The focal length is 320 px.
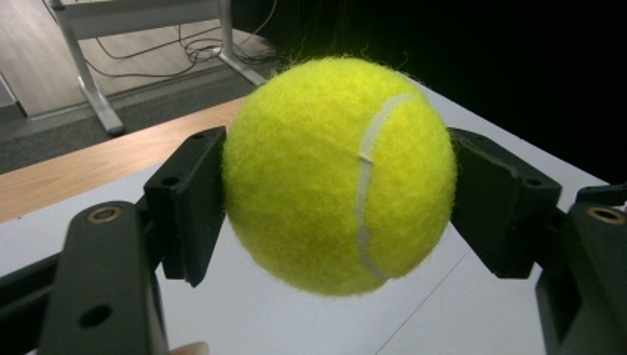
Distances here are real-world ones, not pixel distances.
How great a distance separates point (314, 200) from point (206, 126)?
1.375ft

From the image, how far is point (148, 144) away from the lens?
0.42 meters

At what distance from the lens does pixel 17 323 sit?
0.06 metres

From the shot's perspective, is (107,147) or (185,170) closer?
(185,170)

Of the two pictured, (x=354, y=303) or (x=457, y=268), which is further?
(x=457, y=268)

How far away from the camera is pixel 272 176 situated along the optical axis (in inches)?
3.27

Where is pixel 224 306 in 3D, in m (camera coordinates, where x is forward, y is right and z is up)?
(0.256, -0.070, -0.104)

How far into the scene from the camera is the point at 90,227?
6.8 centimetres

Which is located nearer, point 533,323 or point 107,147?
point 533,323

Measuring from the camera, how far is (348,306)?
27.2 centimetres

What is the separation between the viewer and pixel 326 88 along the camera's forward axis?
82 mm

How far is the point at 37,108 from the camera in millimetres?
1433

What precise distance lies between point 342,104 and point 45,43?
252.7 centimetres

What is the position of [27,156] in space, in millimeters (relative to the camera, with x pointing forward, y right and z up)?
(1224, -1097, 81)

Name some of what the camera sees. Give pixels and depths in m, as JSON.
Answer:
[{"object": "ball", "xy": [339, 175], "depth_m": 0.078}]

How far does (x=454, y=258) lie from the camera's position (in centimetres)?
32.6

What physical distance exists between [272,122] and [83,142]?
5.103 feet

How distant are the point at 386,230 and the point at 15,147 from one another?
1.67 m
